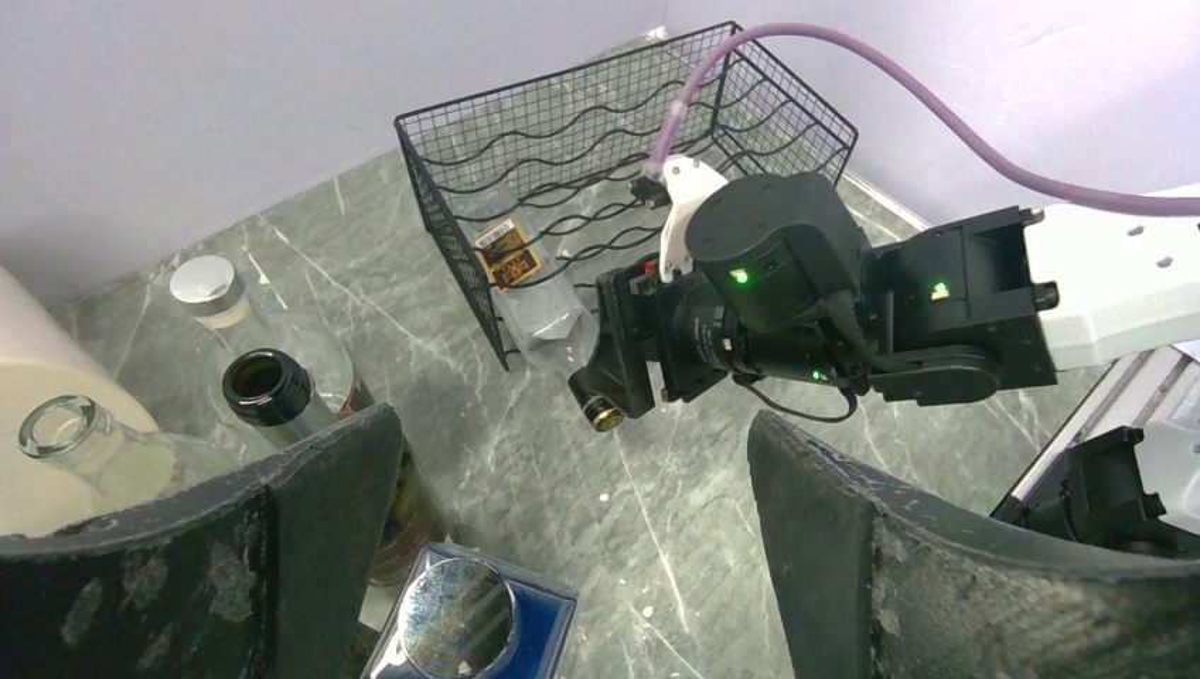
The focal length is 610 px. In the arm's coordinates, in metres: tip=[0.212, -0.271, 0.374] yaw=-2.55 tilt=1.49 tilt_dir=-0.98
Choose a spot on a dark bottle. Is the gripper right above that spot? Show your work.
Dark bottle: at (268, 392)
Going straight down, the gripper lands at: (560, 644)
Gap right in the picture: about -0.120 m
Gap up in the picture: about 0.048 m
Picture right, in the arm's axes = (cos(yaw), sin(yaw)) = (cos(-2.55), sin(-2.55)) = (-0.830, -0.558)
Picture up, in the arm's axes = (-sin(yaw), cos(yaw)) = (0.558, -0.830)
Move = gap right * picture right + gap up * picture up = -0.120 * (-0.830, -0.558) + 0.048 * (0.558, -0.830) = (0.126, 0.027) m
New position = tip + move = (0.212, -0.271) + (0.126, 0.027) = (0.338, -0.244) m
Distance to move = sqrt(0.126^2 + 0.027^2) = 0.129 m
Lined up (within 0.02 m)? 0.129 >= 0.02, so no
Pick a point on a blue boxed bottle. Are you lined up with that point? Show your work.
Blue boxed bottle: at (481, 614)
Going straight down, the gripper lands at: (560, 644)
Gap right in the picture: about -0.024 m
Gap up in the picture: about -0.036 m, ignoring height (the point only appears above the landing spot because of the viewpoint)
Picture right, in the arm's axes = (cos(yaw), sin(yaw)) = (cos(-2.55), sin(-2.55)) = (-0.830, -0.558)
Picture up, in the arm's axes = (-sin(yaw), cos(yaw)) = (0.558, -0.830)
Move = gap right * picture right + gap up * picture up = -0.024 * (-0.830, -0.558) + (-0.036) * (0.558, -0.830) = (0.000, 0.043) m
New position = tip + move = (0.212, -0.271) + (0.000, 0.043) = (0.212, -0.228) m
Distance to move = sqrt(0.000^2 + 0.043^2) = 0.043 m
Lined up (within 0.02 m)? 0.043 >= 0.02, so no
